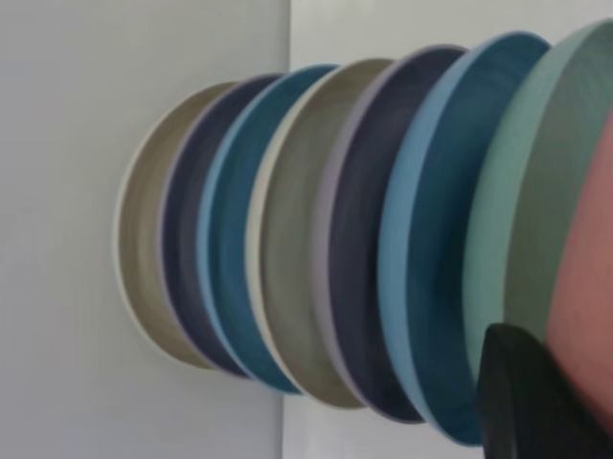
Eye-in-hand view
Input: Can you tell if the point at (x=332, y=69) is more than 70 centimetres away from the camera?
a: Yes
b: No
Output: b
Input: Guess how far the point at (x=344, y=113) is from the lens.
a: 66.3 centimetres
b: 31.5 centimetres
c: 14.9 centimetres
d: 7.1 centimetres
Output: b
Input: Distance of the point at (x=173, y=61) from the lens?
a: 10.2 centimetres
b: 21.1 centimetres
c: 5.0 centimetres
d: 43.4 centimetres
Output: d
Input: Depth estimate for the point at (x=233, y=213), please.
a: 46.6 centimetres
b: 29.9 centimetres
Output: b
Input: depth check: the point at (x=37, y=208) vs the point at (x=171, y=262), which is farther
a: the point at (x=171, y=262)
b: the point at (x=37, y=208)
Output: b
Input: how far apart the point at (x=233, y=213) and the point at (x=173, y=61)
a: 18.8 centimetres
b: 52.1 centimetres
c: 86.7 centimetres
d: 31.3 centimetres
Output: a
